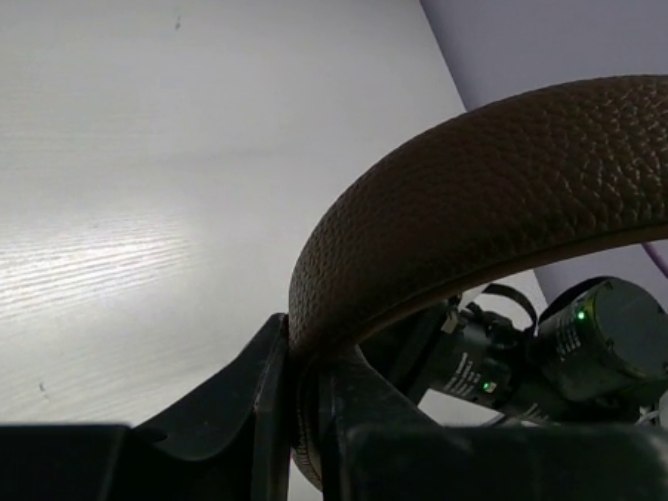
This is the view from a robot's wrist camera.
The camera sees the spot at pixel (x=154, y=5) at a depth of 584 millimeters.
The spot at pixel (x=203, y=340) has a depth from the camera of 495 millimeters.
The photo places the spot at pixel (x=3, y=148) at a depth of 445 millimeters.
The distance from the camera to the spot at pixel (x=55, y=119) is 479 millimeters.
